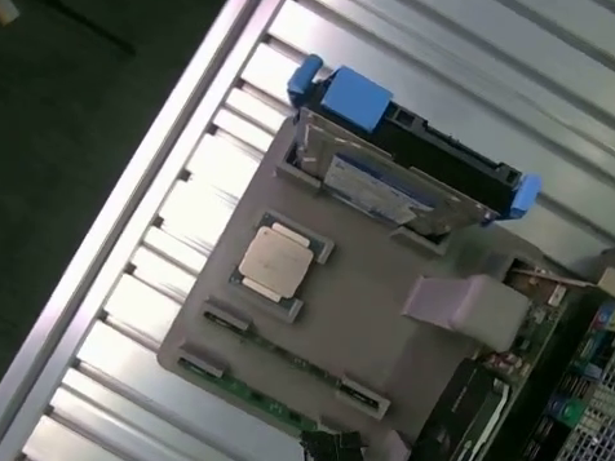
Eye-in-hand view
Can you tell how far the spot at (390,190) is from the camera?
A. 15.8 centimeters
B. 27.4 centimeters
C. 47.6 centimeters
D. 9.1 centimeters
B
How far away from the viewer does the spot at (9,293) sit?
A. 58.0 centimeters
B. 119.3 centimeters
B
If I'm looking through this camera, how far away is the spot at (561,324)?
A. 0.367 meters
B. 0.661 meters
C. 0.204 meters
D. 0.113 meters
A
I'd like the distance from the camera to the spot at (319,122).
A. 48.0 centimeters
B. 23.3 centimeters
B
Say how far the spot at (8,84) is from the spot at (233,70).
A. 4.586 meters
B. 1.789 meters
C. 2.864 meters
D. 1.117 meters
D
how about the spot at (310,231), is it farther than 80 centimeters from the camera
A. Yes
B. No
B
